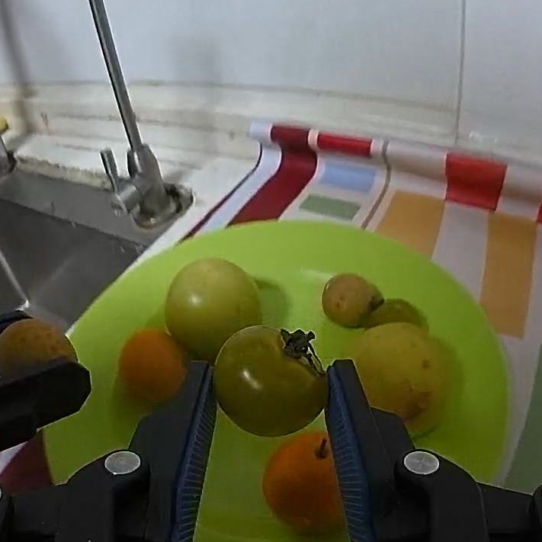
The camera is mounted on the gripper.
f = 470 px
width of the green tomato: 2.7 cm
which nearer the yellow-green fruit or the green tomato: the green tomato
